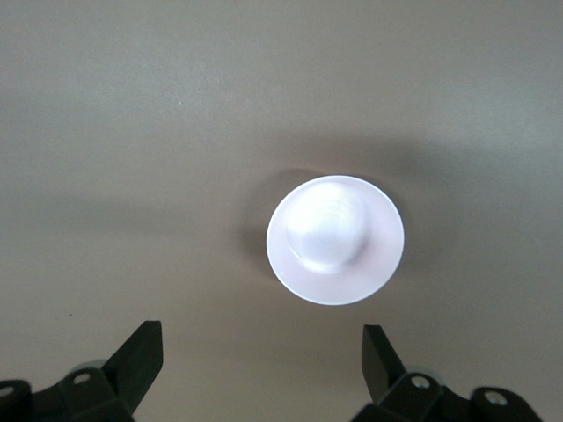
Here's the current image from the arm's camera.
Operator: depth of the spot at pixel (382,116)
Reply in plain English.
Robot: From the lens, the spot at pixel (382,116) is about 30.8 centimeters away.
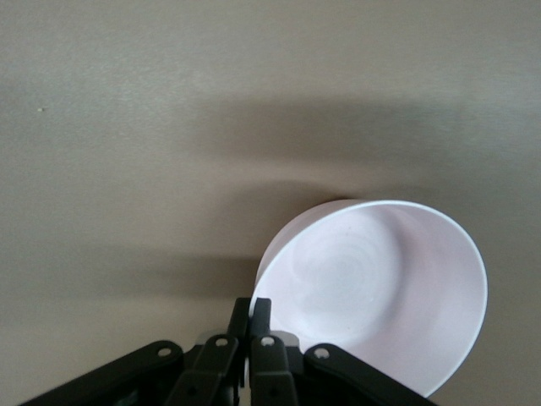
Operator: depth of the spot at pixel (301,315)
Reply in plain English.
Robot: From the lens, the spot at pixel (301,315) is about 19.4 centimeters away.
